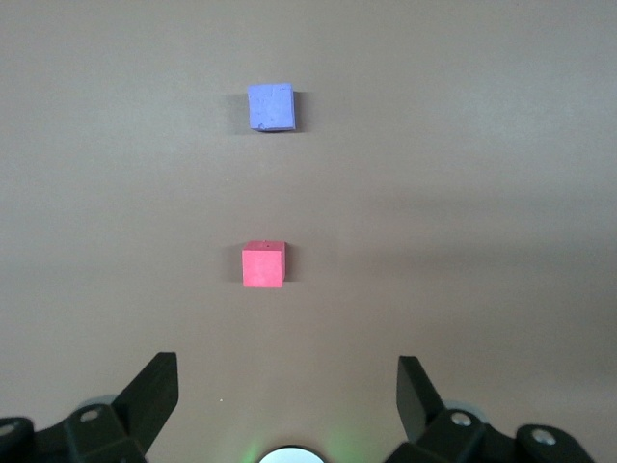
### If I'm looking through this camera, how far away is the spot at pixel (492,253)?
62.2 cm

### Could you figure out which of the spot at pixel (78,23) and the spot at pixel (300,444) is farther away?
The spot at pixel (300,444)

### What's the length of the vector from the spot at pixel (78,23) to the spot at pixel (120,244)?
34.2 cm

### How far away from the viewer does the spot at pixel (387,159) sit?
59.3 cm

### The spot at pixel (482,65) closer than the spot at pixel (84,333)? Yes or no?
Yes

